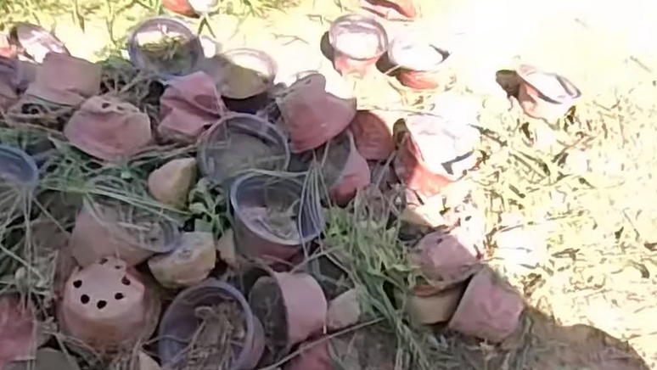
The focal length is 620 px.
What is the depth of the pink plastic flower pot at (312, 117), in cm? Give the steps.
Endpoints: (287, 135), (355, 98)
Real span ≈ 9.8 cm
Apparent span = sqrt((355 - 287)^2 + (135 - 98)^2) = 77 px
Depth = focal length * real span / apparent span = 620 * 9.8 / 77 = 78.9 cm
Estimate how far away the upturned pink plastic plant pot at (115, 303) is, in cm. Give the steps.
Endpoints: (58, 305), (160, 305)
Real span ≈ 10.3 cm
Apparent span = 160 - 58 = 102 px
Depth = focal length * real span / apparent span = 620 * 10.3 / 102 = 62.6 cm
